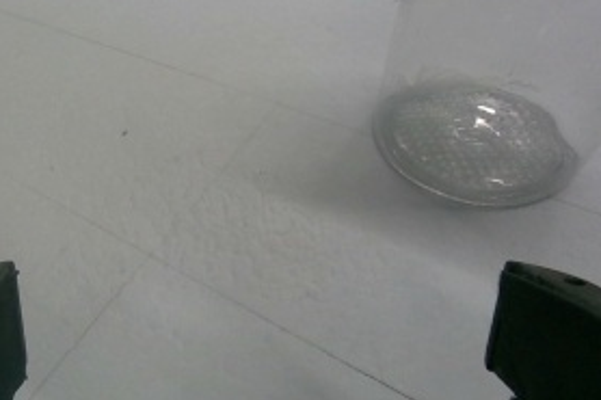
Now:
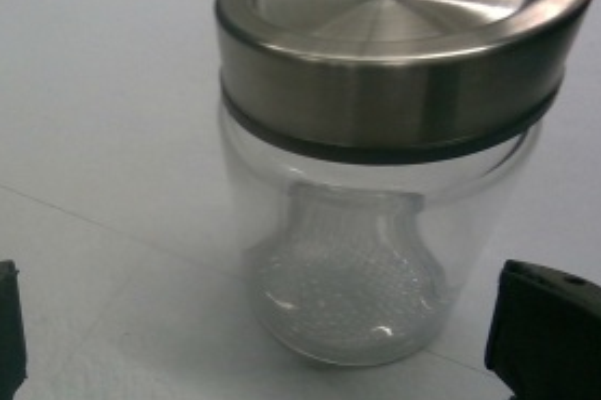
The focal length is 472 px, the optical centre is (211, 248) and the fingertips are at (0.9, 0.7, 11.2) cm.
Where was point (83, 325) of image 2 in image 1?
[216, 165]
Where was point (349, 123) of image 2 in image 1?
out of view
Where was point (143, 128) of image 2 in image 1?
[256, 5]
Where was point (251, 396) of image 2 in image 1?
[388, 226]
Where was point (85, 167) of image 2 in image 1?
[200, 35]
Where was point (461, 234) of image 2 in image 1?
[590, 109]
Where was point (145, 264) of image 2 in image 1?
[272, 118]
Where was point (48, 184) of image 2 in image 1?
[163, 49]
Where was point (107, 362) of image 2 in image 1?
[243, 194]
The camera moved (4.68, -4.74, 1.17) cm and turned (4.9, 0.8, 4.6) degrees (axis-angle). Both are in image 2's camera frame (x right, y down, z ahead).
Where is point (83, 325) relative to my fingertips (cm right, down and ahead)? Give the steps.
Same point in image 1: (216, 165)
Lens distortion: small
Corrected for the turn = (216, 165) rotated by (-4.9, -0.8, -4.6) degrees = (204, 206)
Shift in x = 204 - 83 = 121 px
Pixels from centre = 204 - 211 = -7 px
Depth = (focal length * move right - pixels from centre * move ahead) / shift = (472 * 4.68 - (-7) * 1.17) / 121 = (2208.96 - (-8.19)) / 121 = 2217.15 / 121 = 18.3 cm
Right of the camera = (x - centre x) * depth / focal length = (83 - 211) * 18.3 / 472 = -5.0 cm
Down from the camera = (y - centre y) * depth / focal length = (325 - 248) * 18.3 / 472 = 3.0 cm
Offset = (right, down, depth) - fingertips = (-5.0, 3.0, 18.3) - (0.9, 0.7, 11.2) = (-5.9, 2.3, 7.1) cm
If I closed now, would that point be between the fingertips? no
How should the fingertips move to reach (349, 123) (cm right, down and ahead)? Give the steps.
Same point in image 1: out of view, so can't triangulate
Depth: about 14.7 cm
Right of the camera = (x - centre x) * depth / focal length = (349 - 211) * 14.7 / 472 = 4.3 cm
Down from the camera = (y - centre y) * depth / focal length = (123 - 248) * 14.7 / 472 = -3.9 cm
Offset = (right, down, depth) - fingertips = (4.3, -3.9, 14.7) - (0.9, 0.7, 11.2) = (3.4, -4.6, 3.5) cm
If I closed now, would that point be between the fingertips? no
